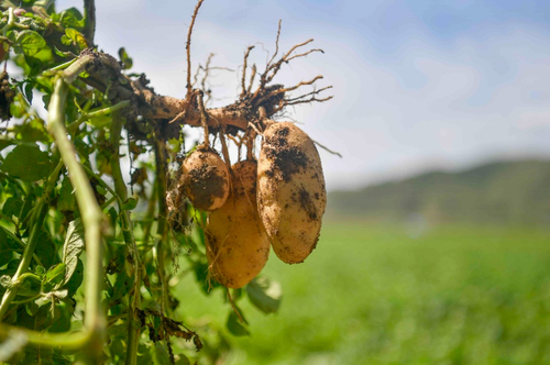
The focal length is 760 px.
<question>Is distance camera to the potato at x=290, y=191 smaller than 90 cm? Return a boolean.</question>
<answer>true</answer>
<question>Please report the distance between the lens and the plant stem at x=162, y=220. Reply in plain English.</question>
<answer>The plant stem at x=162, y=220 has a depth from the camera of 60.4 cm.</answer>
<question>camera to the point at x=113, y=284 distance pls
Reply in plain English.</question>
<answer>The camera depth at the point at x=113, y=284 is 54.3 cm.</answer>
<question>Seen from the camera, which is farther off, the point at x=211, y=234 or the point at x=118, y=291? Reply in plain English.</question>
<answer>Out of the point at x=211, y=234 and the point at x=118, y=291, the one further from the camera is the point at x=211, y=234.</answer>
<question>Checking: how far is the sunlit leaf at x=73, y=247 from my camera right now? Reply in plain English.</question>
<answer>In camera coordinates, the sunlit leaf at x=73, y=247 has a depth of 47.9 cm.</answer>
<question>In three-dimensional space, how far apart are the potato at x=290, y=191 and the sunlit leaf at x=73, y=247? Reply in plain English.</question>
<answer>In the real scene, the potato at x=290, y=191 and the sunlit leaf at x=73, y=247 are separated by 16.8 cm, point to point.</answer>
